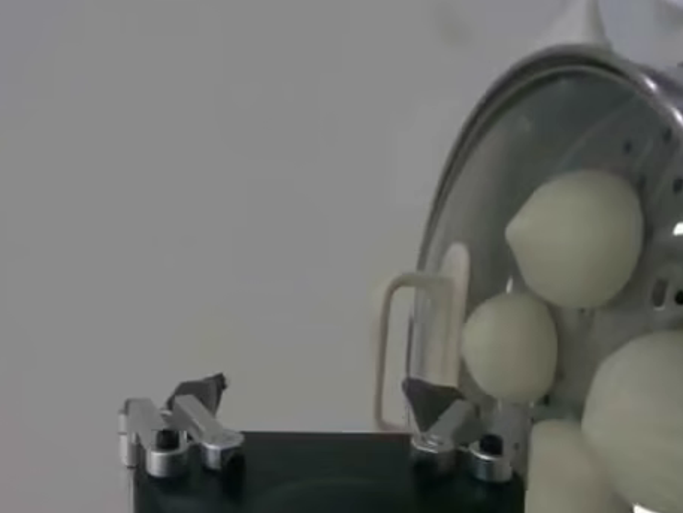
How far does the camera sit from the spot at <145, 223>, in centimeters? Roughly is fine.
55 cm
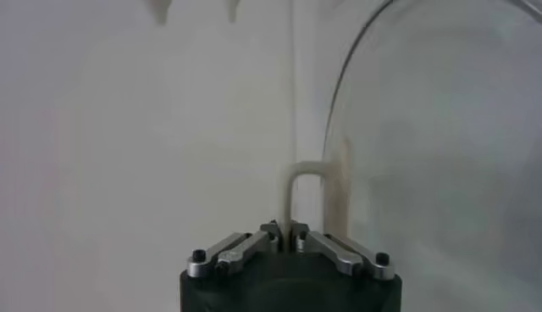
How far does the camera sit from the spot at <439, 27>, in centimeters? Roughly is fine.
18 cm
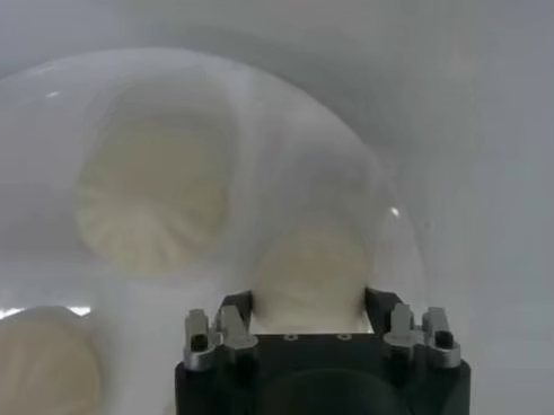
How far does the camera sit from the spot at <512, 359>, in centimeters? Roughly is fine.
27 cm
